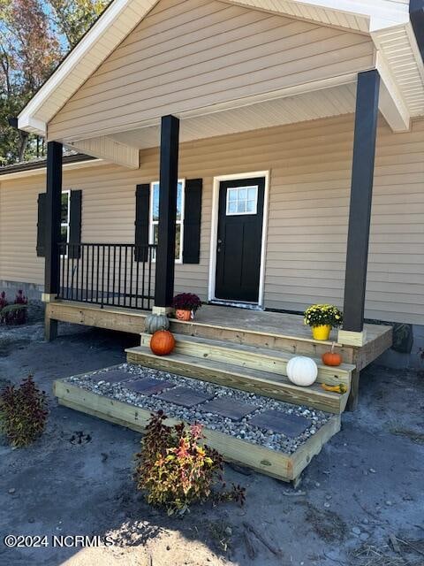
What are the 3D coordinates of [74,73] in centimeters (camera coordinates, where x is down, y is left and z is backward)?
(-283, 186, -515)

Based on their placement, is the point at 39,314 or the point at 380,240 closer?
the point at 380,240

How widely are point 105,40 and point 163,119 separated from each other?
1.41 metres

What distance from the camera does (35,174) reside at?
885 cm

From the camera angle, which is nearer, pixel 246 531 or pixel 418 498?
pixel 246 531

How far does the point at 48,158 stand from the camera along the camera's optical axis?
588 cm

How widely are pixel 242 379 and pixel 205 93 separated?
120 inches

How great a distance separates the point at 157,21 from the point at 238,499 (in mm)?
5005

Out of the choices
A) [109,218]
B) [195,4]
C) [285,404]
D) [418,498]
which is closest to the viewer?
[418,498]

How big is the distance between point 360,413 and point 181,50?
4246 millimetres

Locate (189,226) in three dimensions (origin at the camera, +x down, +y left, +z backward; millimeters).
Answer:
(-922, 370, -6250)

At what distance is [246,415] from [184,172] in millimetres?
4562

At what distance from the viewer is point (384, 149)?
181 inches

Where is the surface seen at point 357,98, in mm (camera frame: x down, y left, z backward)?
(-1571, -1239, -3244)

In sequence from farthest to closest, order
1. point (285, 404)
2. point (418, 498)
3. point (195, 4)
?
point (195, 4) → point (285, 404) → point (418, 498)

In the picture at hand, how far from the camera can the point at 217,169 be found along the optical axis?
5.98 metres

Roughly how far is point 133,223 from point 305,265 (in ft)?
11.3

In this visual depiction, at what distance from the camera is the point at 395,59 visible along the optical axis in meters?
3.27

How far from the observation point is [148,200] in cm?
685

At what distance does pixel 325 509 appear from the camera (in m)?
2.07

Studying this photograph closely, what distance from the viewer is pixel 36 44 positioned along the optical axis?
551 inches

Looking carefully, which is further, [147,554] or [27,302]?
[27,302]

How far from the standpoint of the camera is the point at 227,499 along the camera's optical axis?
2.06 meters
